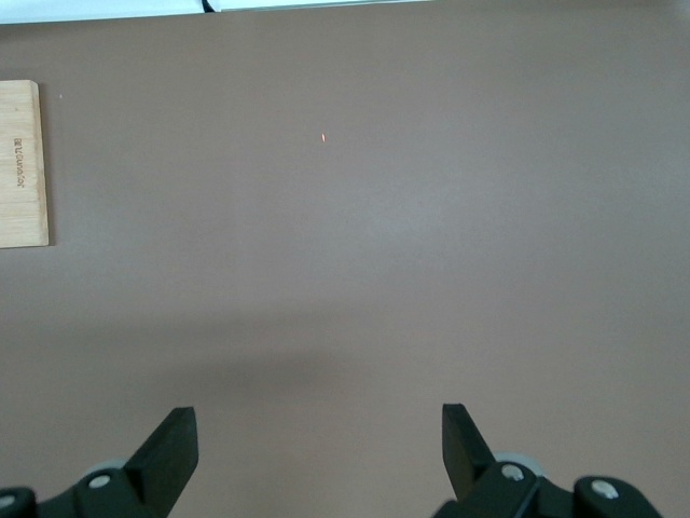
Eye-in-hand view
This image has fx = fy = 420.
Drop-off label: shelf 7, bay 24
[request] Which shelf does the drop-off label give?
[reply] Shelf 7
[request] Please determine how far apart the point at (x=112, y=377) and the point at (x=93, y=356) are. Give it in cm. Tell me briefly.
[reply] 4.3 centimetres
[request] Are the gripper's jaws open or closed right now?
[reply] Open
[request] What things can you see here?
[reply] A pale wooden board with small lettering, a tiny orange speck, two black gripper fingers and a bright strip at the top, around a plain grey-brown surface.
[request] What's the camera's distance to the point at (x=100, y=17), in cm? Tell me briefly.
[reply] Roughly 61.5 centimetres from the viewpoint.
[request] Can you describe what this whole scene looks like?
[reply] The view looks onto a mostly bare, grey-brown surface with a soft sheen. Part of a pale wooden board pokes in at the left edge, and two black gripper fingers reach in from the bottom. A bright strip runs along the top left, and a tiny orange speck sits on the surface.
